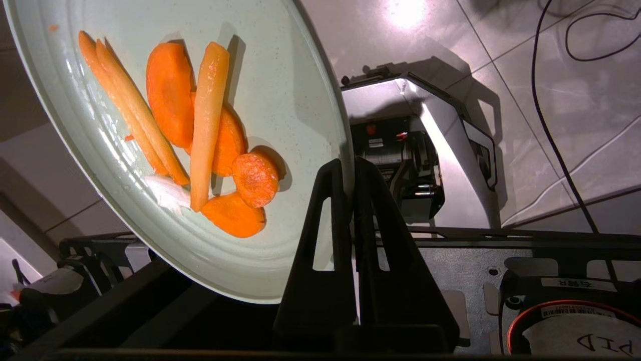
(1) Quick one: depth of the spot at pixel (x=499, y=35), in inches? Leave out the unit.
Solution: 35.4
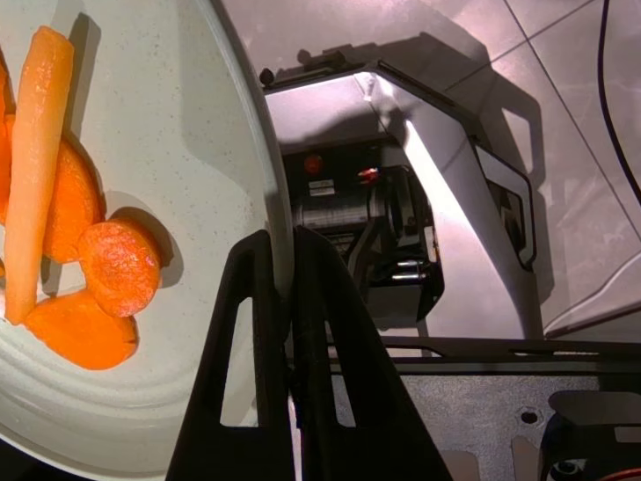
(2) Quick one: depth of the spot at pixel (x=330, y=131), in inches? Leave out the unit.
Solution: 34.7
